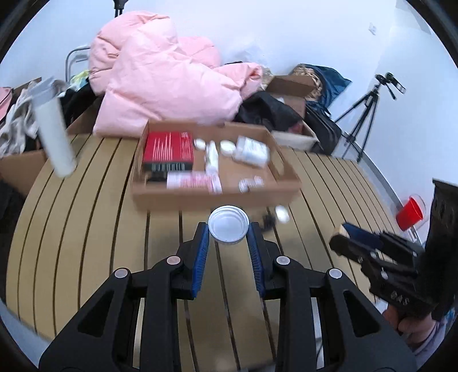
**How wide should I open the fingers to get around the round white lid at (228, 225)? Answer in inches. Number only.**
1.1

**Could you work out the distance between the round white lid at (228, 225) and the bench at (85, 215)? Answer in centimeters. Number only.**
28.9

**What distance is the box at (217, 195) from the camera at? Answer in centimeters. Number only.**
27.1

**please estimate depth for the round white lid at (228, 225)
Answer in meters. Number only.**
0.120

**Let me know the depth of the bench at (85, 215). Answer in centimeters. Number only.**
24.2

